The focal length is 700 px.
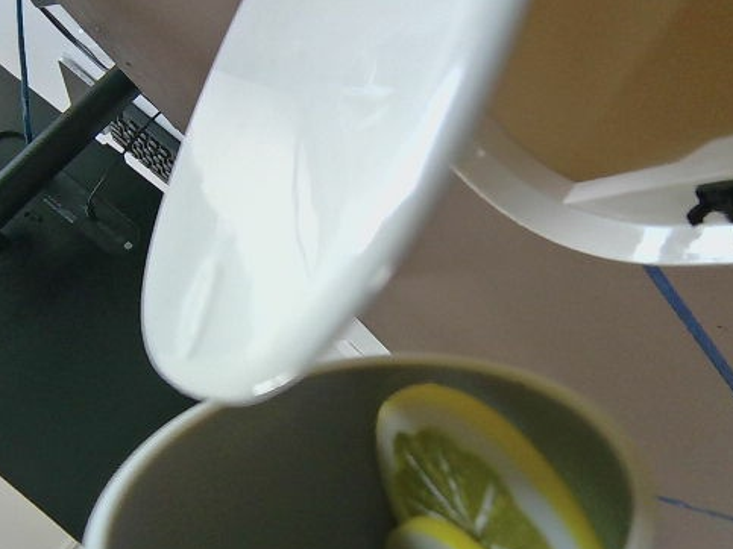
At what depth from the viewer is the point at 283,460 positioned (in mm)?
135

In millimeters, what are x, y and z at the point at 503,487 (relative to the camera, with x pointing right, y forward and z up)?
(24, 123, -37)

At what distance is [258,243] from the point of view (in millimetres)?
101

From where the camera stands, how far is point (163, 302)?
12.5cm

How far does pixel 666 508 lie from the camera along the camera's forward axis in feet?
2.14

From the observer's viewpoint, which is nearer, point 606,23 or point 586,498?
point 586,498

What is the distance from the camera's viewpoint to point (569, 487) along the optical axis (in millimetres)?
126

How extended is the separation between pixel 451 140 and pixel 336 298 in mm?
21

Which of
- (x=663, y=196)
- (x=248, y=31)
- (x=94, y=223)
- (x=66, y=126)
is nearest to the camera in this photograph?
(x=248, y=31)

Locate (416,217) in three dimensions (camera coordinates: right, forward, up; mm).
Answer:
(5, 78, 6)

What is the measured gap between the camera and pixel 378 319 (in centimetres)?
73.7

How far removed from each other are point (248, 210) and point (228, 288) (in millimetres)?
14

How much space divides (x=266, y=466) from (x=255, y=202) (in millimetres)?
54

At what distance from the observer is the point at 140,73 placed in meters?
0.64

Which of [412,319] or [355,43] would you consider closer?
[355,43]

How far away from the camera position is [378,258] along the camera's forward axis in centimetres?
7.8

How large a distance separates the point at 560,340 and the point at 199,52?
1.160ft

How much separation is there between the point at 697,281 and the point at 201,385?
0.36 metres

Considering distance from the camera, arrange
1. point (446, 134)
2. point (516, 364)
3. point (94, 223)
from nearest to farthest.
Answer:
point (446, 134) < point (516, 364) < point (94, 223)

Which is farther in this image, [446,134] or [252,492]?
[252,492]

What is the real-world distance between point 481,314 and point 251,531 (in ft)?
1.54

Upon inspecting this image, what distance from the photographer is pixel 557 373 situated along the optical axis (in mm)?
581

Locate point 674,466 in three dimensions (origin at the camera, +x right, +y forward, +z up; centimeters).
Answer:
(25.0, 57.8, -15.6)
